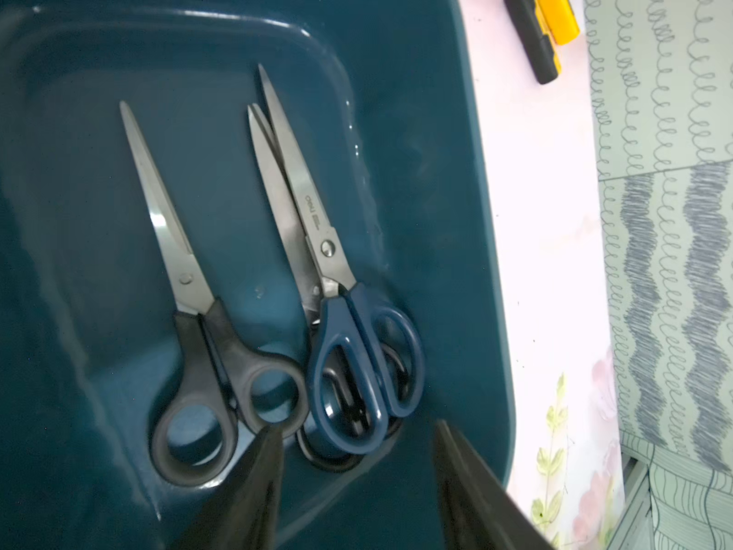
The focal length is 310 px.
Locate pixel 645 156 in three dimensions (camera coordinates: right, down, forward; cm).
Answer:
(30.9, -12.4, 34.9)

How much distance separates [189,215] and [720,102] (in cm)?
45.4

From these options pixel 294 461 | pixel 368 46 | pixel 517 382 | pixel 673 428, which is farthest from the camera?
pixel 673 428

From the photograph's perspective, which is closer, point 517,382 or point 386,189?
point 386,189

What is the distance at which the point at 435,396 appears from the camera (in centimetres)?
16.8

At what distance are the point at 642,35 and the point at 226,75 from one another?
425mm

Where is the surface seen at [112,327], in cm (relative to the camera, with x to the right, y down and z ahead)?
(-8.9, 1.7, 10.6)

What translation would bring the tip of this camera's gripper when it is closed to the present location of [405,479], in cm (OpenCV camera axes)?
(2.2, 4.8, 6.2)

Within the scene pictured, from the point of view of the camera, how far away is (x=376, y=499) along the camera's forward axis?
154 millimetres

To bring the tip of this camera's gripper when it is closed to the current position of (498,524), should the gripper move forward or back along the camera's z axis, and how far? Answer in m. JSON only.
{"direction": "back", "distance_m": 0.035}

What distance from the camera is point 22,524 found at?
0.243 feet

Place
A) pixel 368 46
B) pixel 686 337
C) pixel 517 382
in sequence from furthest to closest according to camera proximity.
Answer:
pixel 686 337, pixel 517 382, pixel 368 46

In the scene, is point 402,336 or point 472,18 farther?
point 472,18

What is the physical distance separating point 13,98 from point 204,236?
0.210 ft

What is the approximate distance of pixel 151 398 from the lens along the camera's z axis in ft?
0.38

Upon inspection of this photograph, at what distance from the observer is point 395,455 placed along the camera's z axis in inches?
6.64

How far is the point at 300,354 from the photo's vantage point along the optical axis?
14.7 centimetres

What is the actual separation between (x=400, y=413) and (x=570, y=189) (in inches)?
10.30

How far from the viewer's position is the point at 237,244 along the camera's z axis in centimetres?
12.8

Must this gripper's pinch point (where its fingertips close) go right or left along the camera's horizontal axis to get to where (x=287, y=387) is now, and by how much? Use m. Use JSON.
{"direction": "left", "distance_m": 0.034}

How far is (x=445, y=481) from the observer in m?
0.09

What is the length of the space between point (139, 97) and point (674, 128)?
46.0 centimetres

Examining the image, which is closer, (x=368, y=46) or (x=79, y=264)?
(x=79, y=264)

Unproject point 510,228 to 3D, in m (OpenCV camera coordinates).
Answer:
(0.111, -0.034, 0.241)

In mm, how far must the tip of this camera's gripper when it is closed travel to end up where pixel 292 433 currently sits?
53

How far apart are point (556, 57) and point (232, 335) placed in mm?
292

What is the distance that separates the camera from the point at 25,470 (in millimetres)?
78
